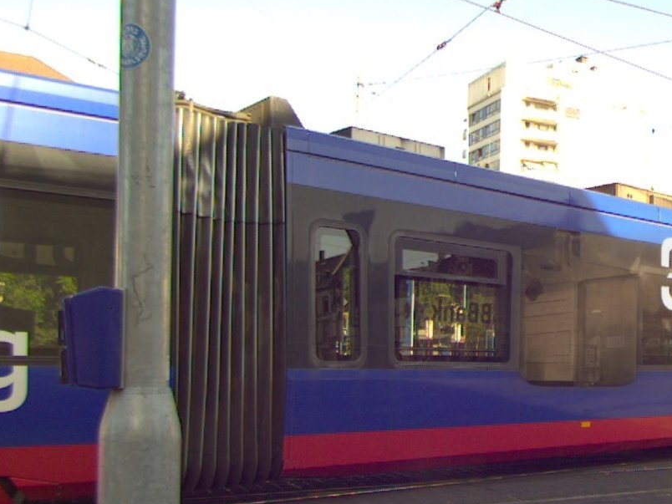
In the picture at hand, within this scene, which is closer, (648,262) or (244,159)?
(244,159)

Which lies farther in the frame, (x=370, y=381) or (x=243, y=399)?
(x=370, y=381)

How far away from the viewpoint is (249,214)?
7.35 metres

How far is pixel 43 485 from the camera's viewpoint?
6.43m

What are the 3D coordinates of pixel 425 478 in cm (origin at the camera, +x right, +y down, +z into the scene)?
(94, 232, 864)

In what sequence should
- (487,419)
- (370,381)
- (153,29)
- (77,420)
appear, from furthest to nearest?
1. (487,419)
2. (370,381)
3. (77,420)
4. (153,29)

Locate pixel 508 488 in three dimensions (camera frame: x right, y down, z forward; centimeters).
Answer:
(169, 226, 788)

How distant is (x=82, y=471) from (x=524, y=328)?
458 centimetres

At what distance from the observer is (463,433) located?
823 centimetres

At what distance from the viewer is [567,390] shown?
8994mm

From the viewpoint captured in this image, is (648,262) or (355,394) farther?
(648,262)

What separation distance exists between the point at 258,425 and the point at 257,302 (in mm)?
1015

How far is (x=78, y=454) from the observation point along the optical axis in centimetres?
652

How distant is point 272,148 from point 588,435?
15.7 ft

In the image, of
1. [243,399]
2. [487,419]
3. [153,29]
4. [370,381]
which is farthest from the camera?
[487,419]

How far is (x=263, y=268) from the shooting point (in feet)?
24.2

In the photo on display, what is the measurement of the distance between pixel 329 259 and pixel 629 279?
760 centimetres

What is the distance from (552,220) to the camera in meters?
9.10

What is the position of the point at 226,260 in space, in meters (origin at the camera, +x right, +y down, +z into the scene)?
(-0.89, 0.08, 7.28)

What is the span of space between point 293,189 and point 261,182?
312mm

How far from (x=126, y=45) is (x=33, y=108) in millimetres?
5214

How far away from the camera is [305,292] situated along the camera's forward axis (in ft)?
24.9

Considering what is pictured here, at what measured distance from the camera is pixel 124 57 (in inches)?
67.1
